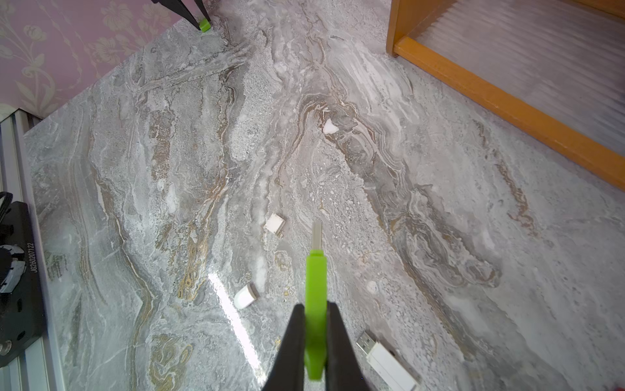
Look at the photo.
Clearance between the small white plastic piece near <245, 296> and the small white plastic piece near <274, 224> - 5.3 centimetres
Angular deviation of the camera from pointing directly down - 22 deg
